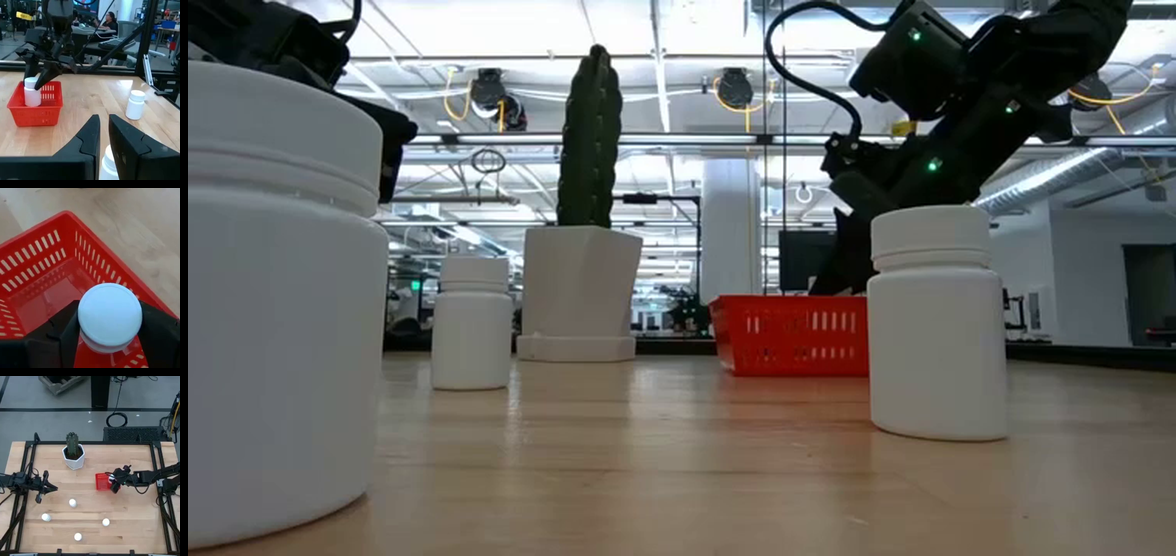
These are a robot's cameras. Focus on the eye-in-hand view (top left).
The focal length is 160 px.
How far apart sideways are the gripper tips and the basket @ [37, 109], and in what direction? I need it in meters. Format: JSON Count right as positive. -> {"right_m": -0.11}
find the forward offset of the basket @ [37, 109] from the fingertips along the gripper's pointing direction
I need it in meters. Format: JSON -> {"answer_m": 0.21}
